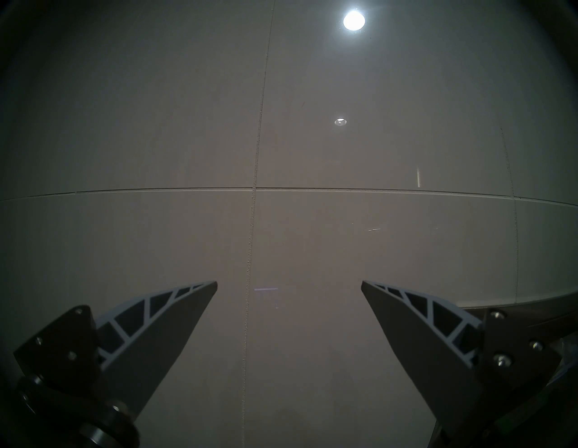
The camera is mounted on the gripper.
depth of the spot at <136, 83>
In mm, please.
Roughly 291 millimeters

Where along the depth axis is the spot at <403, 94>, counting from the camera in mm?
Roughly 235 millimeters

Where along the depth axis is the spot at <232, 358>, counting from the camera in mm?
Roughly 226 millimeters

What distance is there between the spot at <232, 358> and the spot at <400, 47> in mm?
Roughly 431 millimeters

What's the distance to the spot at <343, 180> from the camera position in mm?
Roughly 233 millimeters

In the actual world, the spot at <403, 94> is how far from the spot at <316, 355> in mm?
Roughly 307 millimeters

